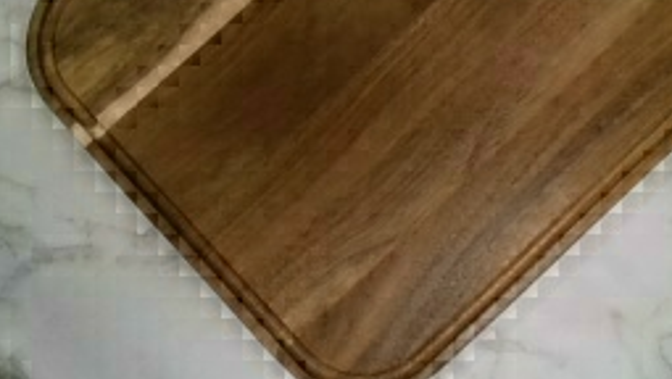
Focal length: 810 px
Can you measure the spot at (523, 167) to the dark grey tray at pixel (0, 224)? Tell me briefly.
I can't find the dark grey tray in this picture.
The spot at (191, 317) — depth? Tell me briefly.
47.3 cm from the camera.
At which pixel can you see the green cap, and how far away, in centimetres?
I don't see the green cap anywhere in the frame.
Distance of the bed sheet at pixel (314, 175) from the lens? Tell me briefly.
No bed sheet in view, so I can't say.
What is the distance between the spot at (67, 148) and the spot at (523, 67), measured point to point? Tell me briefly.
26.7 cm
